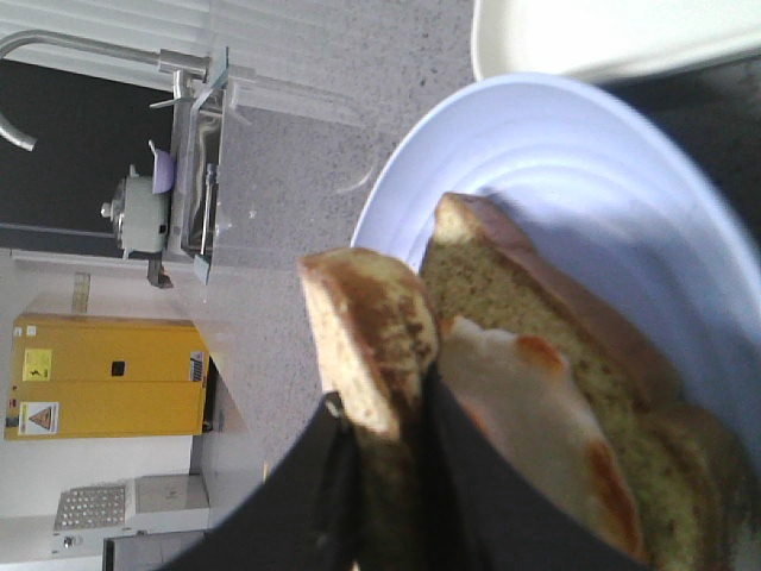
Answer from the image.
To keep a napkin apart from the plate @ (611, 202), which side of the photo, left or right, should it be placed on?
left
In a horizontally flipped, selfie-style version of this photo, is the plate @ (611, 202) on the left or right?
left
